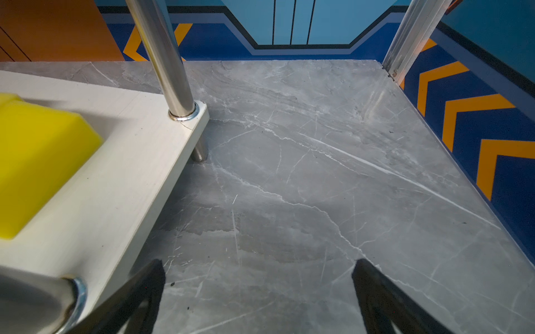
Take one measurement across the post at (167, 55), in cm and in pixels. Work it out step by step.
Real size ≈ 2.2 cm
Edge pixels: (151, 62), (178, 51)
Size in pixels = √((178 − 151)² + (62 − 51)²) = 29 px
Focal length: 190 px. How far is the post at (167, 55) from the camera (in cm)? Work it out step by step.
Depth = focal length × real size ÷ size in pixels = 190 × 2.2 ÷ 29 = 14.4 cm
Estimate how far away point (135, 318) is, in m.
0.077
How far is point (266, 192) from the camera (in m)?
0.216
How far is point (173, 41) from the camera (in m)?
0.145
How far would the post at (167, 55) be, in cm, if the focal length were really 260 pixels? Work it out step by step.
Depth = focal length × real size ÷ size in pixels = 260 × 2.2 ÷ 29 = 19.7 cm
